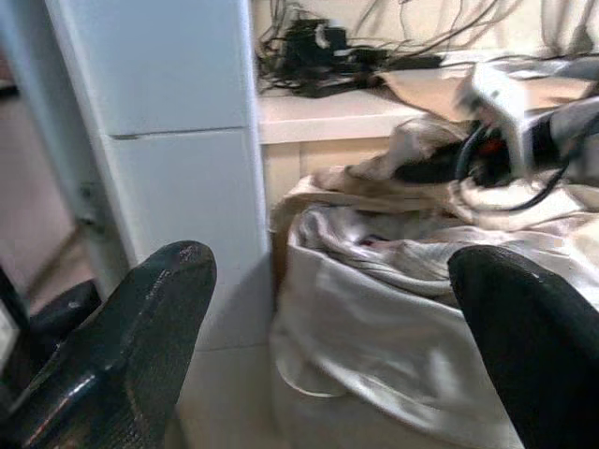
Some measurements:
### How far from the camera would you say pixel (121, 41) is in mm?
284

### Is pixel (368, 86) more in the foreground than pixel (392, 325)? True or false?
False

### I'd like the distance from the camera to pixel (334, 16). In mm, please.
916

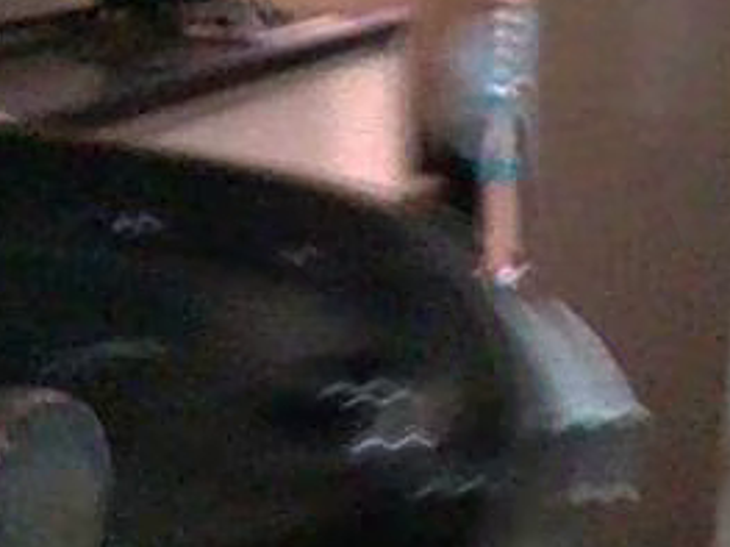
### How far from the camera would you say pixel (575, 440) is in mm?
250

### Is pixel (445, 392) more in the foreground than pixel (728, 384)? True or false?
True

### I'd like the distance from the camera to pixel (398, 384). In mm, please.
271

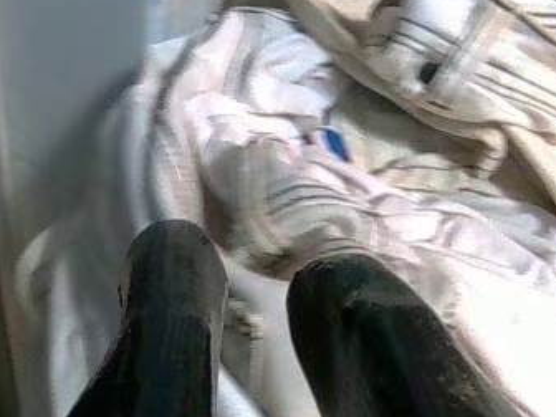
### How far from the camera would you say pixel (177, 335) is in mm?
71

### Is pixel (320, 393) more in the foreground than pixel (91, 305)? True or false?
True

### I'd like the distance from the camera to pixel (515, 254). In mm, please.
242

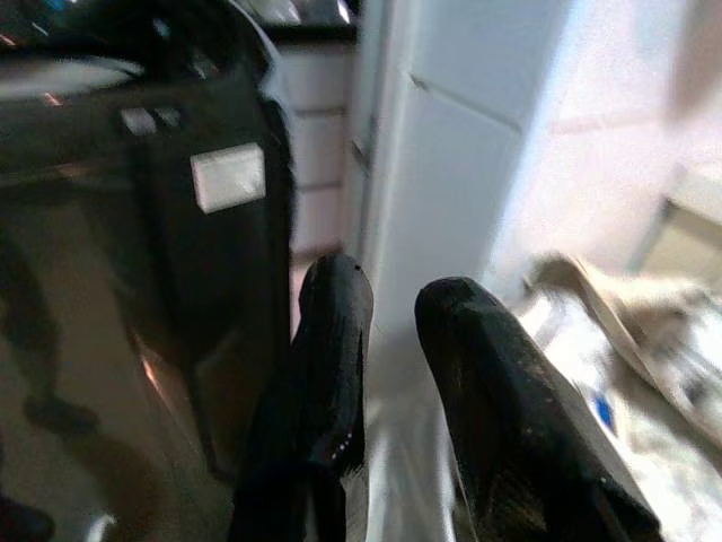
### How far from the camera would you say pixel (679, 206) is in mm?
389

### Is pixel (255, 158) more in the foreground than pixel (662, 374)? True or false?
False

### I'd like the distance from the camera to pixel (563, 156). In mm, please.
279

